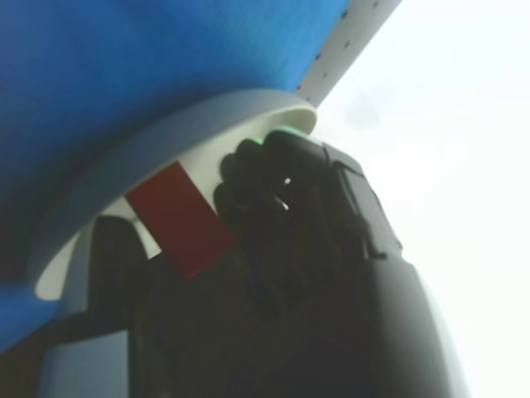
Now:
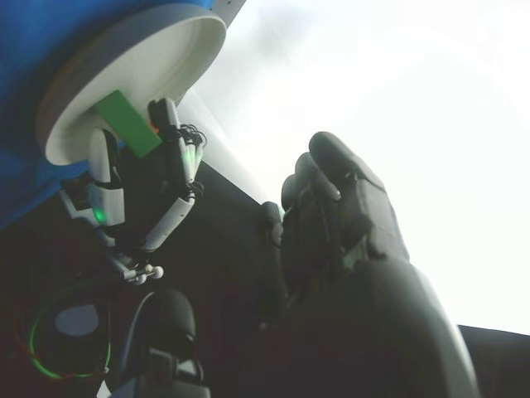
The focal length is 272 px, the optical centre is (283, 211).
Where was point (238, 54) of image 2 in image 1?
[335, 129]
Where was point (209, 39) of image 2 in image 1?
[296, 126]
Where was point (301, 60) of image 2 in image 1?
[422, 139]
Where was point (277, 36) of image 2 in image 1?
[390, 109]
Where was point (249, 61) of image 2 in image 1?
[348, 138]
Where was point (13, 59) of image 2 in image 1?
out of view
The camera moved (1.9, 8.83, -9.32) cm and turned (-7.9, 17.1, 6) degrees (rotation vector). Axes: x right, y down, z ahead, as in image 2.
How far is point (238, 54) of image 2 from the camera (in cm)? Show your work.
In image 1: (335, 129)
Lens distortion: small
With the camera's turn undone = (335, 129) rotated by (7.9, -17.1, -6) degrees = (242, 86)
Parallax in y = 86 - 54 = 32 px
Pixels from centre = 86 - 211 = -125 px
Depth = (focal length * move down - pixels from centre * move ahead) / parallax = (272 * 8.83 - (-125) * (-9.32)) / 32 = (2401.76 - 1165) / 32 = 1236.76 / 32 = 38.6 cm
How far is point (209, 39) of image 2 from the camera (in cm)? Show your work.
In image 1: (296, 126)
Lens distortion: small
With the camera's turn undone = (296, 126) rotated by (7.9, -17.1, -6) degrees = (200, 82)
Parallax in y = 82 - 39 = 43 px
Pixels from centre = 82 - 211 = -129 px
Depth = (focal length * move down - pixels from centre * move ahead) / parallax = (272 * 8.83 - (-129) * (-9.32)) / 43 = (2401.76 - 1202.28) / 43 = 1199.48 / 43 = 27.9 cm
